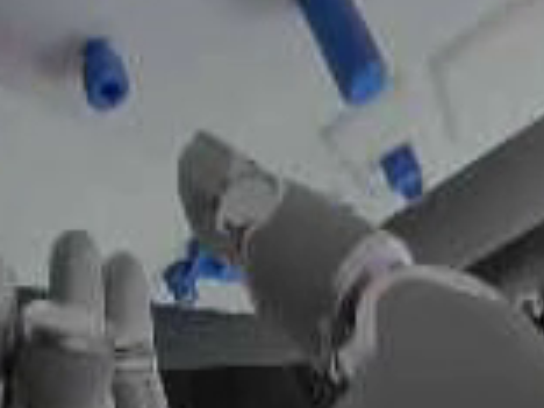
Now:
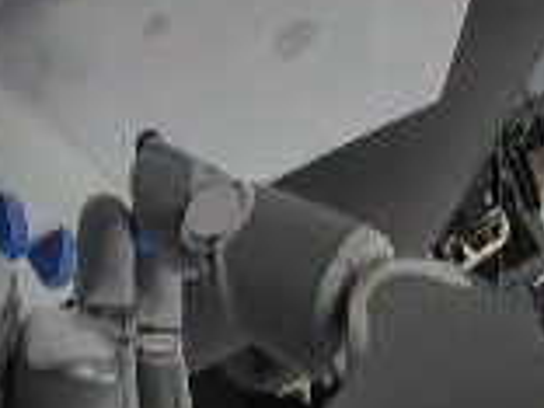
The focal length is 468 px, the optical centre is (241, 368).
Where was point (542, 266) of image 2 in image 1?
out of view
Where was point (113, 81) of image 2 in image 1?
[478, 80]
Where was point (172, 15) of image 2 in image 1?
[514, 47]
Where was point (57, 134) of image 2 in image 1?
[441, 108]
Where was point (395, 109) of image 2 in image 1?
out of view
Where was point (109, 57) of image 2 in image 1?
[482, 68]
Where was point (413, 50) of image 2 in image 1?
out of view
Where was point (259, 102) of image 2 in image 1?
[532, 84]
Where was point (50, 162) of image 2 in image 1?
[429, 124]
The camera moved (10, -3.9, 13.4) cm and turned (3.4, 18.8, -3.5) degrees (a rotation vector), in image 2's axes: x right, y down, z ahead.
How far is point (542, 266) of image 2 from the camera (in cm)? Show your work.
Match in image 1: out of view, so can't triangulate
Depth: about 111.9 cm
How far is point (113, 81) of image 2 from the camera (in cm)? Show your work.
Match in image 1: (478, 80)
Lens distortion: too large to triangulate
Depth: about 13.3 cm
